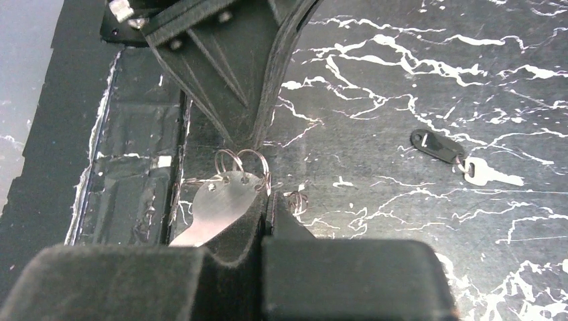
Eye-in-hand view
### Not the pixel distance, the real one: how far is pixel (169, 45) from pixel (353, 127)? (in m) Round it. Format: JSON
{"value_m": 0.17}

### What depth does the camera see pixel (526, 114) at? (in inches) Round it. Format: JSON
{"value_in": 11}

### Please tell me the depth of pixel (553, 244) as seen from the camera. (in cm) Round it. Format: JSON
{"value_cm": 24}

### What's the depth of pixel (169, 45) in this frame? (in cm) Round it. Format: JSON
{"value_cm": 14}

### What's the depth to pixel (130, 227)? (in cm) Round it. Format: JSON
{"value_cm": 22}

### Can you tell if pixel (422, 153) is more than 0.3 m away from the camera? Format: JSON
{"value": false}

